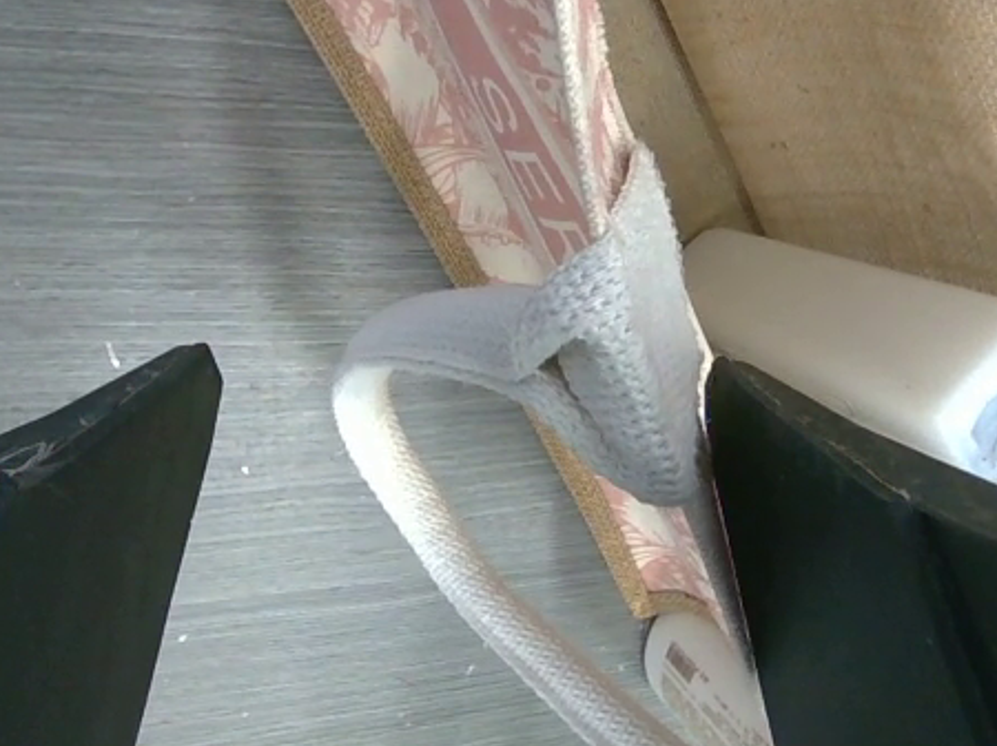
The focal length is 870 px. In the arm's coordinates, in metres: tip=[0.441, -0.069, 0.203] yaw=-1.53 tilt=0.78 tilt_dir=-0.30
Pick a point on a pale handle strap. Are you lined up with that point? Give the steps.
Pale handle strap: pixel (612, 311)
Going straight down, the gripper lands at: (304, 239)
Error right in the image ≈ 0.007 m
Error up in the image ≈ 0.018 m (measured parallel to the ground, though from here the point appears below the landing spot)
Image right, in the arm's axes = (cos(yaw), sin(yaw)) = (cos(-1.53), sin(-1.53)) = (0.041, -0.999)
Image up, in the arm's axes = (-sin(yaw), cos(yaw)) = (0.999, 0.041)
Move = error right × image right + error up × image up = 0.007 × (0.041, -0.999) + 0.018 × (0.999, 0.041) = (0.018, -0.006) m
New position = tip + move = (0.441, -0.069) + (0.018, -0.006) = (0.459, -0.075) m
Length of the move = √(0.018² + (-0.006)²) = 0.019 m
Lined up (within 0.02 m)? 0.019 < 0.02, so yes
